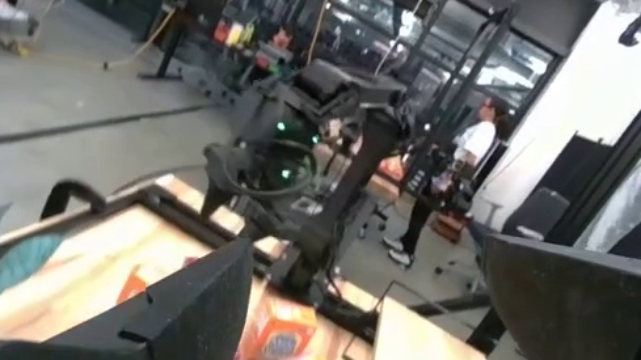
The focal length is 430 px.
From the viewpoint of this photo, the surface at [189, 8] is 4.296 m away.
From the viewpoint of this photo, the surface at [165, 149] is 3.266 m away.
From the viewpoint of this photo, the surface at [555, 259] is 0.078 m away.
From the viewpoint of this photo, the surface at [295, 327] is 0.589 m away.
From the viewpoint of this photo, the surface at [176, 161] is 3.172 m away.
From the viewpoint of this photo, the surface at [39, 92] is 3.048 m away.
